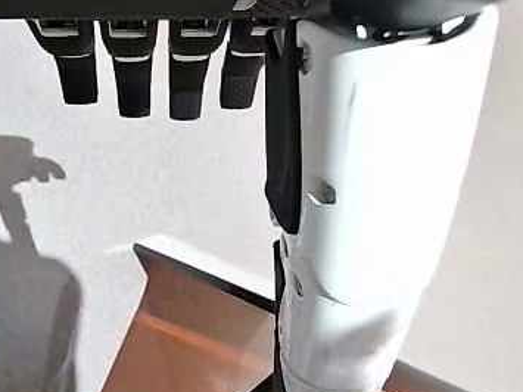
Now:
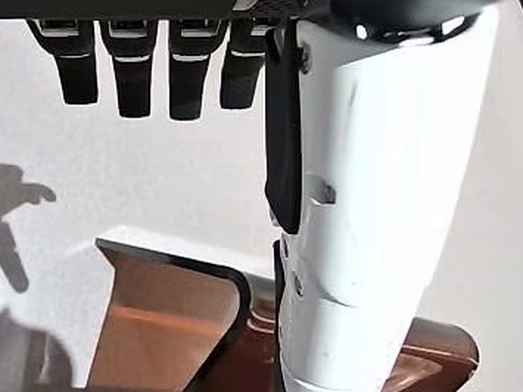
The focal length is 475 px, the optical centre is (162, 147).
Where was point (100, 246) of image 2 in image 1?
[137, 251]
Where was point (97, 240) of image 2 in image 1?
[135, 245]
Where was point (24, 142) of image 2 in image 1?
[81, 136]
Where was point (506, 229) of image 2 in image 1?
out of view
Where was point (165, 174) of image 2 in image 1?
[211, 190]
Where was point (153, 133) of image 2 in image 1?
[206, 147]
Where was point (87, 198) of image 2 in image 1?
[132, 201]
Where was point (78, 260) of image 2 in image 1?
[115, 261]
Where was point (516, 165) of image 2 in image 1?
out of view
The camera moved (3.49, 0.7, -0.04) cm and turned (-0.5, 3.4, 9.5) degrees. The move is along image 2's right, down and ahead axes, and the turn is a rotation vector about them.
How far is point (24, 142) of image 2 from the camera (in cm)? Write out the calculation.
Same point in image 1: (81, 136)
Lens distortion: small
Without the rotation = (81, 136) rotated by (0.5, -3.4, -9.5) degrees = (51, 148)
Disparity in x = 51 - 24 = 27 px
Pixels from centre = 51 - 162 = -111 px
Depth = (focal length · move right - pixels from centre · move ahead) / disparity = (475 · 3.49 - (-111) · (-0.04)) / 27 = (1657.75 - 4.44) / 27 = 1653.31 / 27 = 61.2 cm
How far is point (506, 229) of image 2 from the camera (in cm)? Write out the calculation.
Same point in image 1: out of view, so can't triangulate
Depth ≈ 100.4 cm
